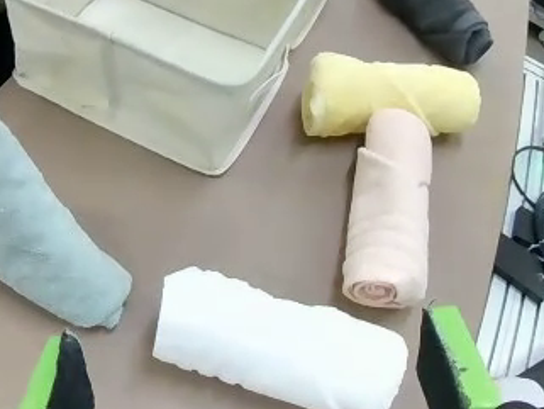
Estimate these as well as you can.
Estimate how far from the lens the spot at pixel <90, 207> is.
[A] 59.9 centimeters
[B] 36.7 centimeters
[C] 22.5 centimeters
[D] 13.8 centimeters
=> A
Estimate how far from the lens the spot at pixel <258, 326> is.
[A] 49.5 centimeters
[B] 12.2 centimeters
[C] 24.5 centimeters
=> A
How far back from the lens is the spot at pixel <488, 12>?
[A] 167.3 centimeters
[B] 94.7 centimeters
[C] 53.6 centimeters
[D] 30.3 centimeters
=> B
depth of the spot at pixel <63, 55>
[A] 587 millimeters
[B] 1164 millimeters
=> A
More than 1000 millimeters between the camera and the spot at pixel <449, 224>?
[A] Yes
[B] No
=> B
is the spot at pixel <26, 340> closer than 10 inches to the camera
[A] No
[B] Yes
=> A
